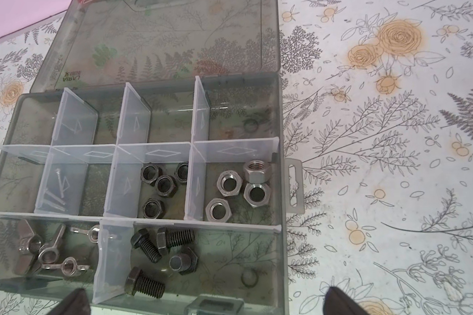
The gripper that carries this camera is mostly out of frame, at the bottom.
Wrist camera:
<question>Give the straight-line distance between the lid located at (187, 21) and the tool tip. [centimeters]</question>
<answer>33.2 centimeters</answer>
